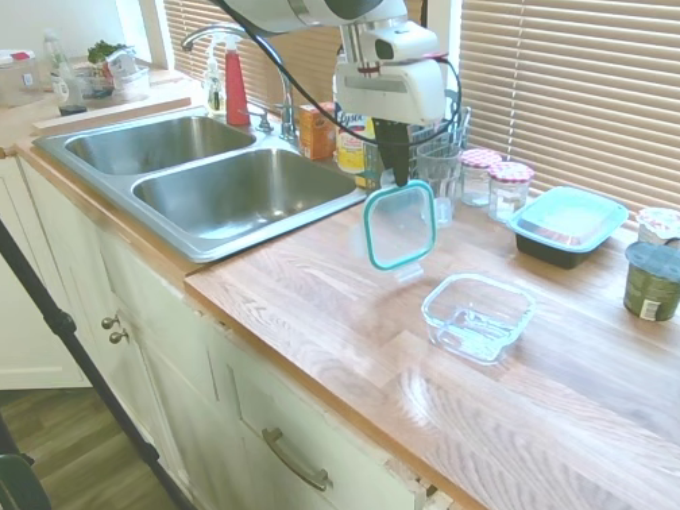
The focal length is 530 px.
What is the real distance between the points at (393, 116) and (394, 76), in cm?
5.3
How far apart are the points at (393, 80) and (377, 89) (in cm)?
3.8
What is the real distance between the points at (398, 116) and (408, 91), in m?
0.044
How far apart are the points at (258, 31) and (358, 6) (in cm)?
14.0
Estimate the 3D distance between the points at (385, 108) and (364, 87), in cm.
4.7
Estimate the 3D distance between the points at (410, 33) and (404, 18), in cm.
3.1
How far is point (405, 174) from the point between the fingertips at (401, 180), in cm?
1.3
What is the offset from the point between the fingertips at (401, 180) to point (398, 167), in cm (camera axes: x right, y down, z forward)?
-0.4, -1.4, -2.4
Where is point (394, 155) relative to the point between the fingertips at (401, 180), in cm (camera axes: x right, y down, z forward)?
-1.0, -3.0, -3.1
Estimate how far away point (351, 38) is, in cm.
64.2
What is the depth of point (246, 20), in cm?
60.3
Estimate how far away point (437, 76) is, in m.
0.623
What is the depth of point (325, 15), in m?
0.555
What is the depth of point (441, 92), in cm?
63.0
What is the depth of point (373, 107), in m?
0.709
